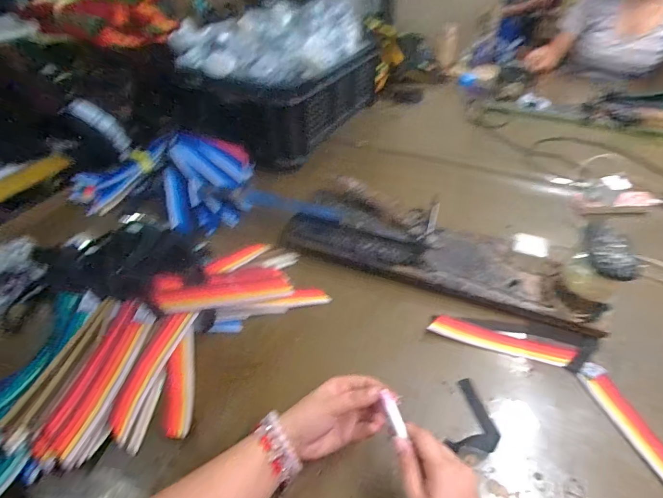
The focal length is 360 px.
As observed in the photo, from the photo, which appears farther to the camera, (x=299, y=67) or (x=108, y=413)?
(x=299, y=67)

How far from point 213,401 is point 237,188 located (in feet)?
1.491

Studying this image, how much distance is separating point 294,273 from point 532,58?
128.6cm

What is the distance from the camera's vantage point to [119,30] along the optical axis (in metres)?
0.838

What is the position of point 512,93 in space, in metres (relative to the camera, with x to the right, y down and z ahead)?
(0.565, -0.484, 1.114)

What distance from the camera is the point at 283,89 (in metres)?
0.785

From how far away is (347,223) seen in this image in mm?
634

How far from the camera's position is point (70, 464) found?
393 millimetres

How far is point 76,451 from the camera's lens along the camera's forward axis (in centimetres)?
40.1

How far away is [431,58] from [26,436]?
4.923 ft

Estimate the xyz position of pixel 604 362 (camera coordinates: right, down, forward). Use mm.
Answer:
(377, 157, 495)

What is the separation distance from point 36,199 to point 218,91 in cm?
53.8

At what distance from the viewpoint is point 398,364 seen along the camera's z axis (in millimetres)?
500

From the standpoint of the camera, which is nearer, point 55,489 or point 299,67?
point 55,489

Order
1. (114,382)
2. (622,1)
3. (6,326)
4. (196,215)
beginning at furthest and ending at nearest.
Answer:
(622,1) > (196,215) > (6,326) > (114,382)

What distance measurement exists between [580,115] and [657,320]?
768 millimetres

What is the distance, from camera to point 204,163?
0.737m

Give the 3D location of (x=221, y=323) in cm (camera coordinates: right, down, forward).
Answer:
(-16.6, 11.2, 53.8)

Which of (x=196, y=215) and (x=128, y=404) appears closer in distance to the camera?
(x=128, y=404)

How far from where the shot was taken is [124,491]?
0.402 m

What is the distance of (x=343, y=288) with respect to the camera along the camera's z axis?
0.590 metres

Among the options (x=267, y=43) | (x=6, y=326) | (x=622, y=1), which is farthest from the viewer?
(x=622, y=1)

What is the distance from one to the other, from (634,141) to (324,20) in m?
0.893
